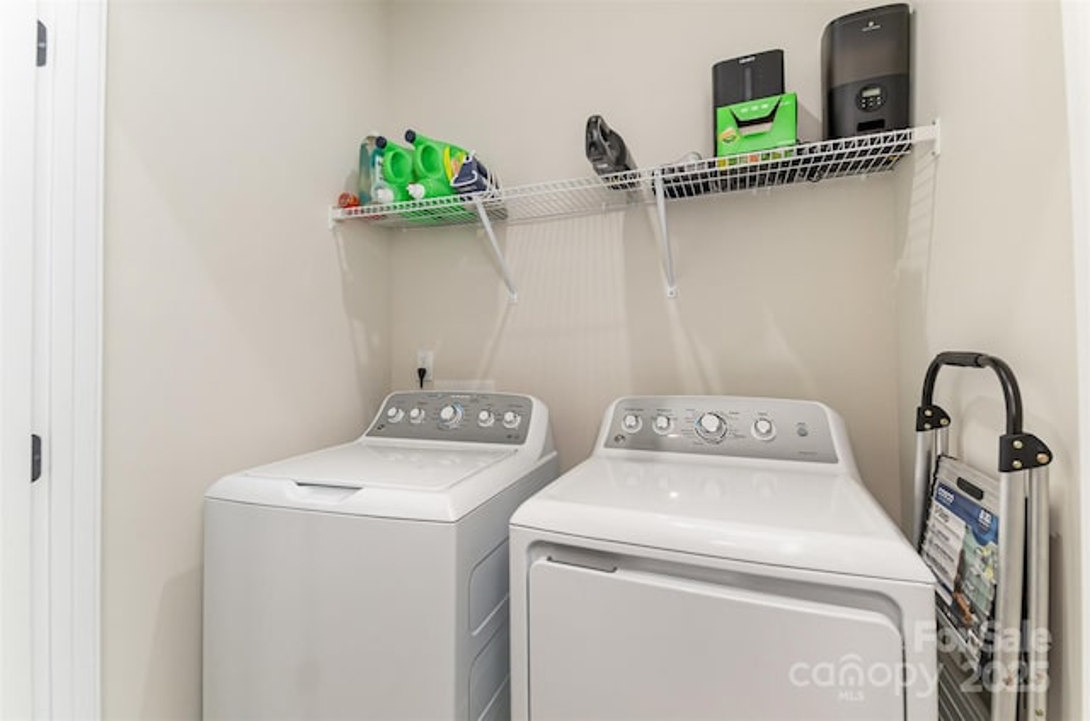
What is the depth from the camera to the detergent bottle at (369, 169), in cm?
171.2
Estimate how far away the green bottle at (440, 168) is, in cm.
164.3
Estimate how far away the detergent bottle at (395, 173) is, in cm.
166.4
